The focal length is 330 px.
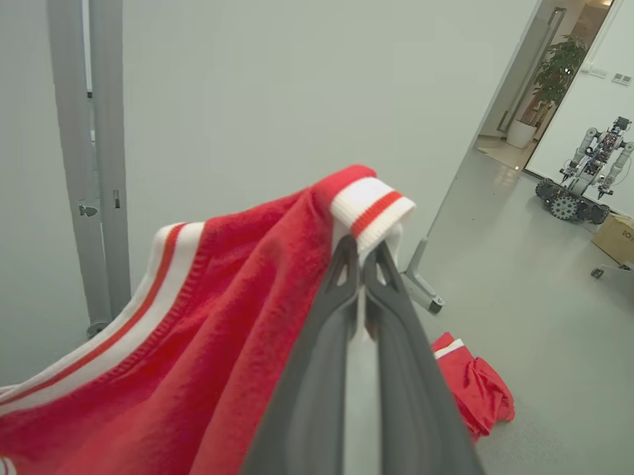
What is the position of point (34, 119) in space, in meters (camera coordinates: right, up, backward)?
(-0.339, 0.142, -0.401)

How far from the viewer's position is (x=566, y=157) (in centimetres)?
270.7

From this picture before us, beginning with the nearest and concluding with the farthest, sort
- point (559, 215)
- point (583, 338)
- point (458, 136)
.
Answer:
point (458, 136), point (583, 338), point (559, 215)

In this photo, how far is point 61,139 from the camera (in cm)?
42.9

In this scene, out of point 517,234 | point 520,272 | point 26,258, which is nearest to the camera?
point 26,258

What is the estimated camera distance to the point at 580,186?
2398 millimetres

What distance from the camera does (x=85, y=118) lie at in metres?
0.428

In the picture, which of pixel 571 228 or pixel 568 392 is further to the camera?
pixel 571 228

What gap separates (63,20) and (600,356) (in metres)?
1.775

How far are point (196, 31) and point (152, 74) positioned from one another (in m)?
0.083

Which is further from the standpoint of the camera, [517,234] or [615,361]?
[517,234]

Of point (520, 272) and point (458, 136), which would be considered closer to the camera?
point (458, 136)

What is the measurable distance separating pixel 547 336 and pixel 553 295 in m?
0.368

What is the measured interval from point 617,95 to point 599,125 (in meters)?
0.268

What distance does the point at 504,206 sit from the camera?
2.394 meters

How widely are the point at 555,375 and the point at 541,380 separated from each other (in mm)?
79

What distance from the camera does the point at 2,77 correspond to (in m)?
0.361

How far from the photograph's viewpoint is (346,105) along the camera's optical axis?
613mm

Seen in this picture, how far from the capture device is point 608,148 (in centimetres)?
228.1

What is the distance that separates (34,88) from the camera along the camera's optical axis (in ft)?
1.260

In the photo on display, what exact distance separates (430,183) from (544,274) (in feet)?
4.071

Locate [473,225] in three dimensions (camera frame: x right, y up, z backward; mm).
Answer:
(996, 71, -1974)

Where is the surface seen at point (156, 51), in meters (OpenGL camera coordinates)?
(-0.210, 0.245, -0.431)
